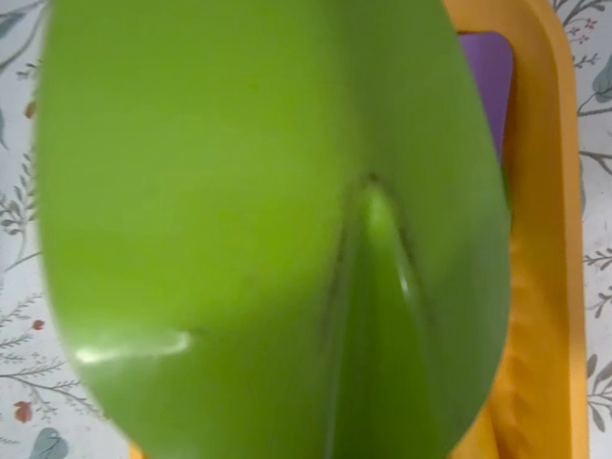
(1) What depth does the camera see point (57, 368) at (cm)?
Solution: 25.2
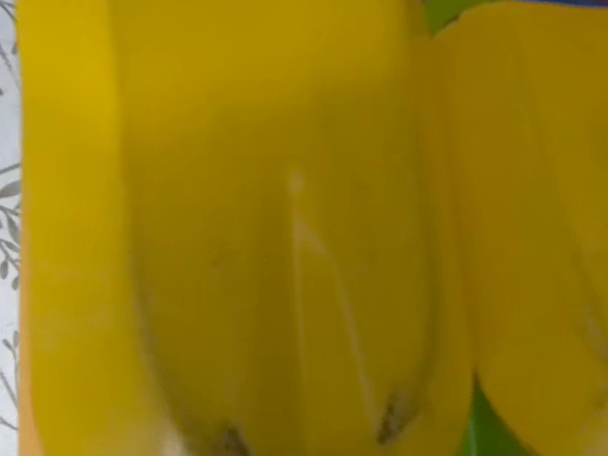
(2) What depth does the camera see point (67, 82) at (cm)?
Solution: 7.2
